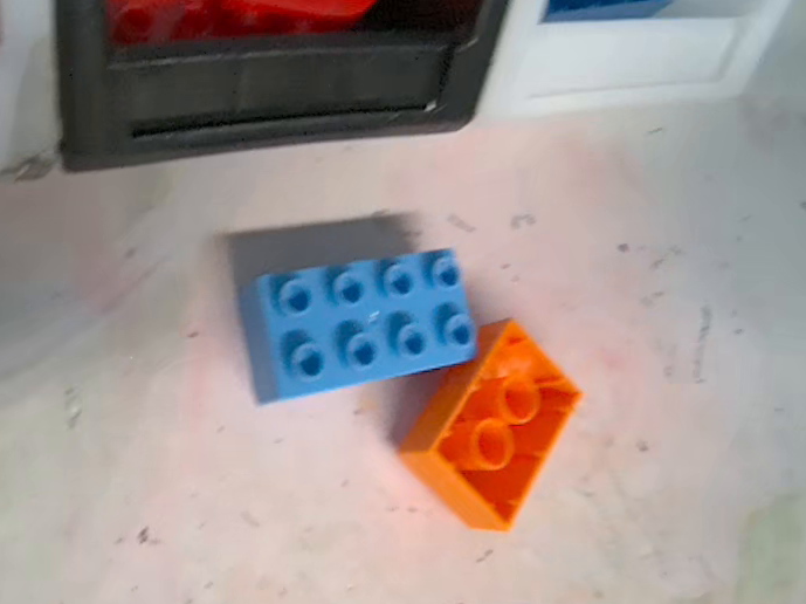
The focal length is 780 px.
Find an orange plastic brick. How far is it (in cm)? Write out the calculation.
Position in the image: (477, 447)
Endpoints: (445, 502), (541, 351)
Size in the image = √((541 - 445)² + (502 - 351)²) = 179 px
True size ≈ 5.1 cm
Depth = focal length · true size / size in the image = 780 · 5.1 / 179 = 22.2 cm
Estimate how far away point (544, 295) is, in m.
0.269
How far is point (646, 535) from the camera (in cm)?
26.3
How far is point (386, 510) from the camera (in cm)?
22.9
